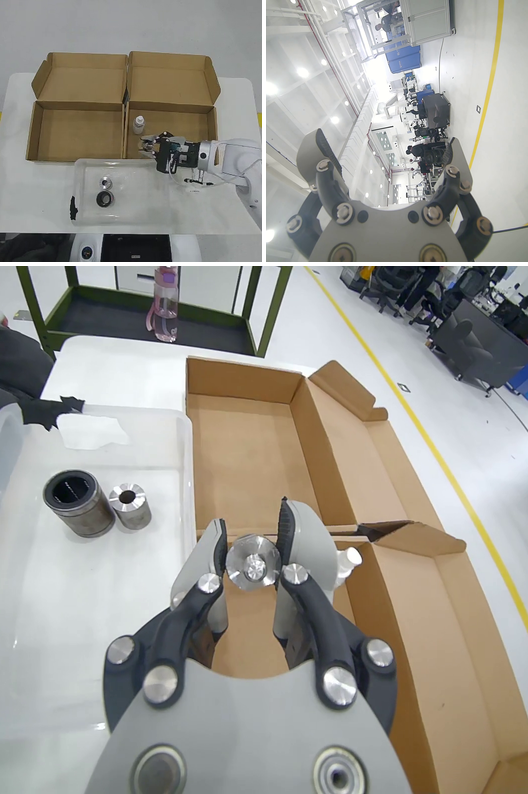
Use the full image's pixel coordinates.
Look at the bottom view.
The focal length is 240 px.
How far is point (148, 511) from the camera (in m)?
0.309
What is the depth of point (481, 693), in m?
0.326
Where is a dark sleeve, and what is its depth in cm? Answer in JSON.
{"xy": [76, 504], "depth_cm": 23.8}
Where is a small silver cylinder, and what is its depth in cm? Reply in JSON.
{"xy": [130, 508], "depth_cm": 27.0}
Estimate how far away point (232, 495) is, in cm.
36.6
